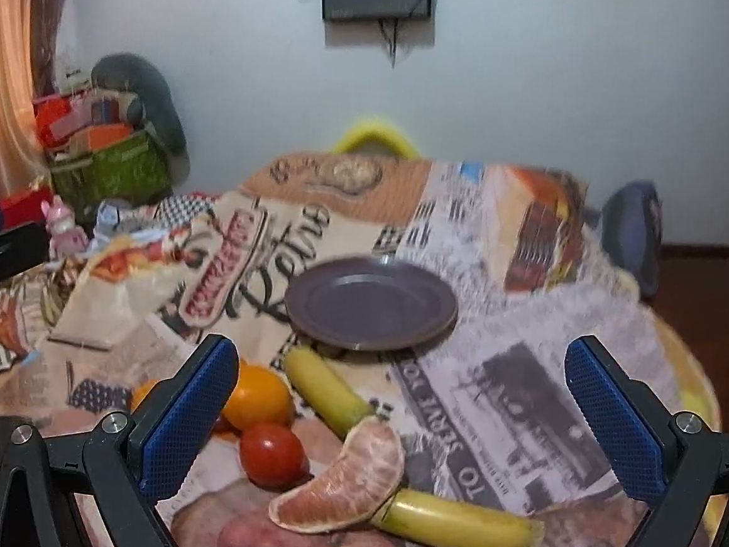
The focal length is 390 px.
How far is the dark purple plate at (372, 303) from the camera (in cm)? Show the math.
Real span ~ 19.1 cm
Edges: (285, 304), (458, 304)
Span in pixels = 458 - 285 = 173 px
Distance from the camera = focal length * real span / span in pixels = 390 * 19.1 / 173 = 43.1 cm
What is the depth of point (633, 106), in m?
1.300
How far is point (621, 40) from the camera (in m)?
1.189
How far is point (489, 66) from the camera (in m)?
1.314
